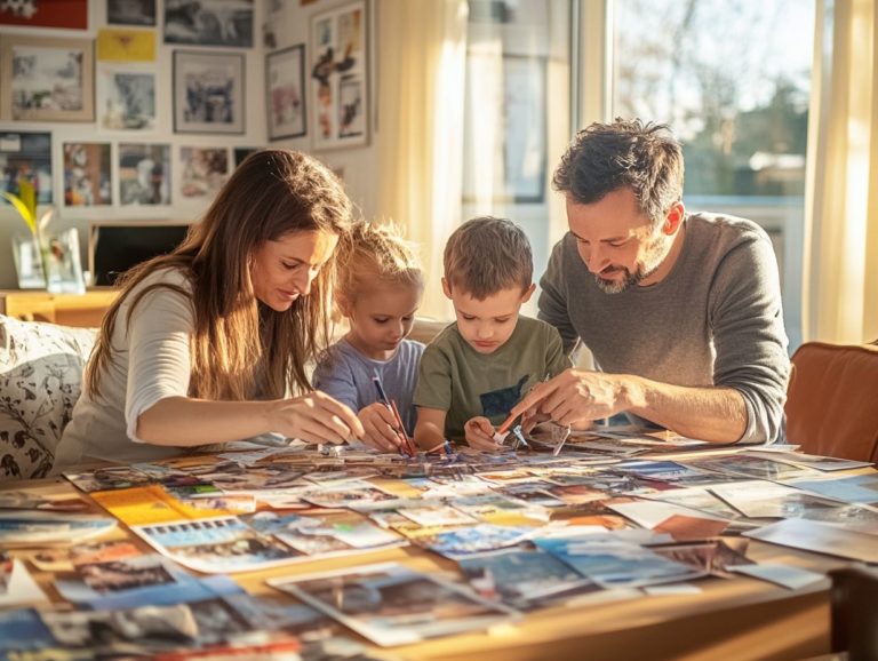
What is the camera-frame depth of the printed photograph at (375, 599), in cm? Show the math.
Opposite edges: (269, 582), (512, 615)
Physical size parallel to the image plane ≈ 20.8 cm
Size in pixels = √((512 − 269)² + (615 − 582)²) = 245 px
Focal length ≈ 1150 px
Distance = focal length × physical size ÷ size in pixels = 1150 × 20.8 ÷ 245 = 97.6 cm
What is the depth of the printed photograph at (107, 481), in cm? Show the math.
Opposite edges: (70, 483), (146, 474)
Physical size parallel to the image plane ≈ 10.2 cm
Size in pixels = √((146 − 70)² + (483 − 474)²) = 77 px
Distance = focal length × physical size ÷ size in pixels = 1150 × 10.2 ÷ 77 = 152.3 cm
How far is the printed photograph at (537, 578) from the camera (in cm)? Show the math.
Opposite edges: (459, 562), (598, 589)
Physical size parallel to the image plane ≈ 12.9 cm
Size in pixels = √((598 − 459)² + (589 − 562)²) = 142 px
Distance = focal length × physical size ÷ size in pixels = 1150 × 12.9 ÷ 142 = 104.5 cm
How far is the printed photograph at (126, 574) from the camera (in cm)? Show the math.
Opposite edges: (81, 580), (168, 569)
Physical size parallel to the image plane ≈ 8.1 cm
Size in pixels = √((168 − 81)² + (580 − 569)²) = 88 px
Distance = focal length × physical size ÷ size in pixels = 1150 × 8.1 ÷ 88 = 105.9 cm
